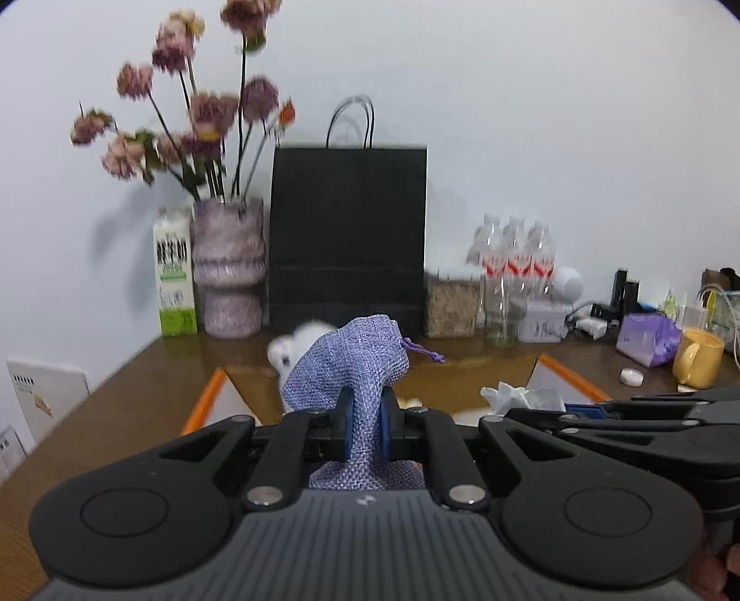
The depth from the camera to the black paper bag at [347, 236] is 21.6 in.
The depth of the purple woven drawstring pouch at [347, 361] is 6.0 in.
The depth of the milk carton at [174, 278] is 21.7 in.
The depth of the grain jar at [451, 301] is 23.2 in.
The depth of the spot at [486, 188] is 25.6 in.
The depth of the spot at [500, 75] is 22.8 in.
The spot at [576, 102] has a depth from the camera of 23.6 in.
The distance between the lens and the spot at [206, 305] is 22.7 in.
